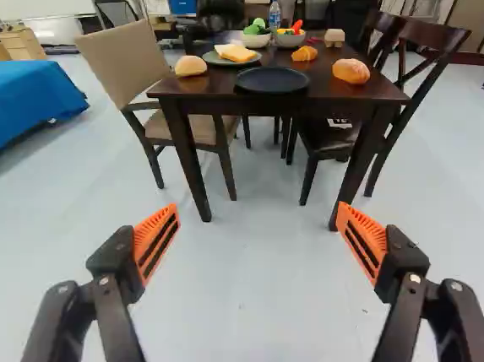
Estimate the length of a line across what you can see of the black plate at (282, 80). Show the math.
Actual size ≈ 22.4 cm
Edge pixels: (236, 80), (309, 80)
Apparent size = 309 − 236 = 73 px
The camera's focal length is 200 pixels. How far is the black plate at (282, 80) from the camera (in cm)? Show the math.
Depth = focal length × actual size ÷ apparent size = 200 × 22.4 ÷ 73 = 61.4 cm
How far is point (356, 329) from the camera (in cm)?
71.6
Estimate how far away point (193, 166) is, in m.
0.796
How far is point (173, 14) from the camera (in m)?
3.205
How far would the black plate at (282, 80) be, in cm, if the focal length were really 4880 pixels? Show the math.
Depth = focal length × actual size ÷ apparent size = 4880 × 22.4 ÷ 73 = 1497.4 cm
